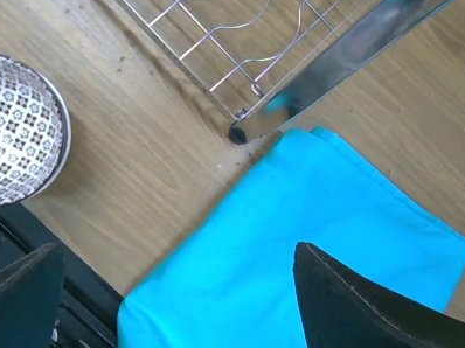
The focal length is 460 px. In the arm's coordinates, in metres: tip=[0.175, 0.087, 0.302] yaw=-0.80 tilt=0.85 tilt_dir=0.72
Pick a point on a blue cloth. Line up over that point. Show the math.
Blue cloth: at (212, 335)
Where the gripper would land: (174, 206)
Error right in the image ≈ 0.032 m
Error up in the image ≈ -0.116 m
Image right, in the arm's axes = (cos(yaw), sin(yaw)) = (cos(-0.80), sin(-0.80)) = (0.697, -0.717)
Image up, in the arm's axes = (-sin(yaw), cos(yaw)) = (0.717, 0.697)
Move = error right × image right + error up × image up = 0.032 × (0.697, -0.717) + (-0.116) × (0.717, 0.697) = (-0.061, -0.104) m
New position = tip + move = (0.175, 0.087) + (-0.061, -0.104) = (0.114, -0.017) m
Distance to move = √((-0.061)² + (-0.104)²) = 0.121 m
Lined up already (within 0.02 m)? 0.121 ≥ 0.02, so no
